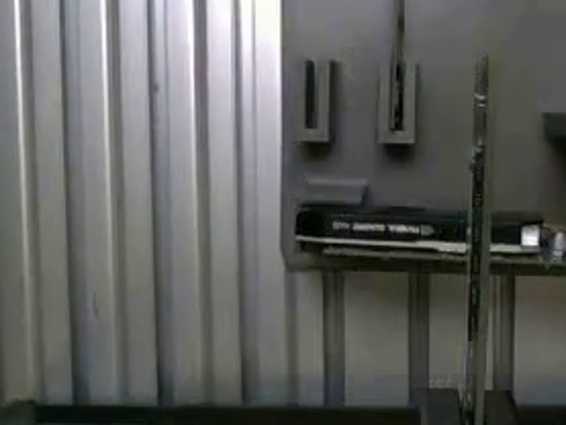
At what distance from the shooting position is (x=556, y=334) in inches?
14.07

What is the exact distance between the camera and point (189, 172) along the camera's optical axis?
0.376m

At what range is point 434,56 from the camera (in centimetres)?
34.9

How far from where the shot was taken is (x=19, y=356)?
1.301 ft

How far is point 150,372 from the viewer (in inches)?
15.27

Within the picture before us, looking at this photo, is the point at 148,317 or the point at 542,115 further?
the point at 148,317

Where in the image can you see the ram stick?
(477,278)

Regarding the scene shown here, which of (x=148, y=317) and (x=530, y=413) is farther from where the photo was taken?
(x=148, y=317)

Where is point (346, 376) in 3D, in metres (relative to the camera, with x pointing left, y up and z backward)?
(-0.030, -0.076, -0.374)

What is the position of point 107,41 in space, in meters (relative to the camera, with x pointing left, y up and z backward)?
(0.078, 0.077, -0.376)

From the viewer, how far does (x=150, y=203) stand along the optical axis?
38.0cm

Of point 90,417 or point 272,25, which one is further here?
point 90,417

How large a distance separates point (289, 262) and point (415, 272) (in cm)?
5.8

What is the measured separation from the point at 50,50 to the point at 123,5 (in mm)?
39

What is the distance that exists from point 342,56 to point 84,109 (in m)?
0.120

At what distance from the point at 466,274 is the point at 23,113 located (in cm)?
21.5

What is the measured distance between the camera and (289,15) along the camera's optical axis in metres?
0.357

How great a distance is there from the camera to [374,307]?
1.213 ft
